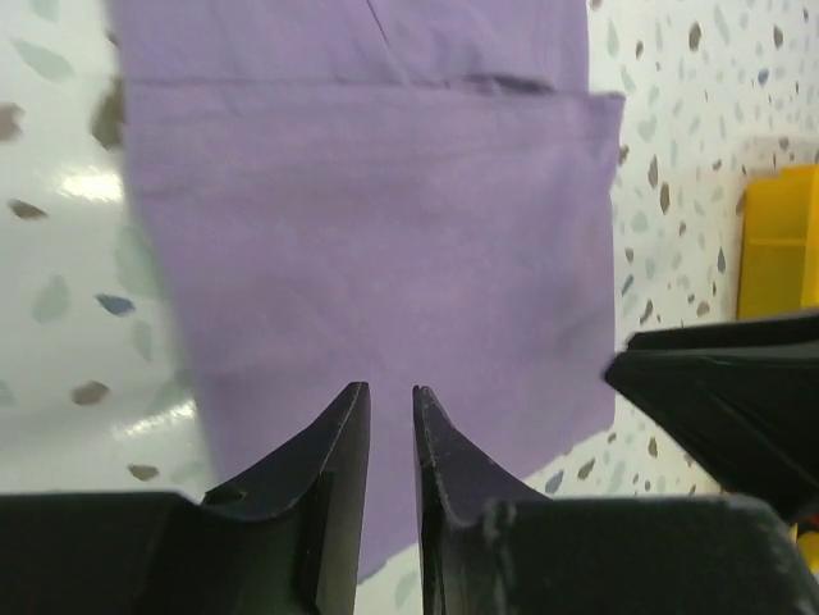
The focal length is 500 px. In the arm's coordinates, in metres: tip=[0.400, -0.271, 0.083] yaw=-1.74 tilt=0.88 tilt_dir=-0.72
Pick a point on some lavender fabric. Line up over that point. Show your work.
Lavender fabric: at (397, 229)
Spot straight below the gripper: (299, 350)
Gap right in the image: about 0.047 m
Gap up in the image: about 0.052 m
Image right, in the arm's axes = (cos(yaw), sin(yaw)) = (cos(-1.74), sin(-1.74)) = (-0.168, -0.986)
Image up, in the arm's axes = (-sin(yaw), cos(yaw)) = (0.986, -0.168)
Move = gap right * image right + gap up * image up = 0.047 * (-0.168, -0.986) + 0.052 * (0.986, -0.168) = (0.043, -0.055) m
Target = tip + move = (0.400, -0.271) + (0.043, -0.055) = (0.443, -0.326) m
Length of the move = sqrt(0.043^2 + (-0.055)^2) = 0.070 m
Lined up before moving (within 0.02 m)? 0.070 >= 0.02, so no
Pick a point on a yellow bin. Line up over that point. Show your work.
Yellow bin: at (781, 237)
Spot straight below the gripper: (299, 350)
Gap right in the image: about 0.385 m
Gap up in the image: about 0.056 m
Image right, in the arm's axes = (cos(yaw), sin(yaw)) = (cos(-1.74), sin(-1.74)) = (-0.168, -0.986)
Image up, in the arm's axes = (-sin(yaw), cos(yaw)) = (0.986, -0.168)
Move = gap right * image right + gap up * image up = 0.385 * (-0.168, -0.986) + 0.056 * (0.986, -0.168) = (-0.009, -0.389) m
Target = tip + move = (0.400, -0.271) + (-0.009, -0.389) = (0.391, -0.660) m
Length of the move = sqrt((-0.009)^2 + (-0.389)^2) = 0.389 m
Lined up before moving (within 0.02 m)? 0.389 >= 0.02, so no
